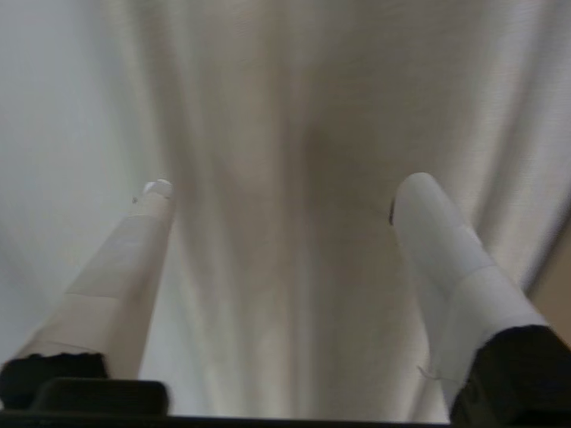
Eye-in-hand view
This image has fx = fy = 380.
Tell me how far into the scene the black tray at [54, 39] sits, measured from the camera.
I'd need a view that shows the black tray, and this one doesn't.

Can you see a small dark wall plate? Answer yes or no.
no

Where in the image can you see the curtains?
[287, 118]

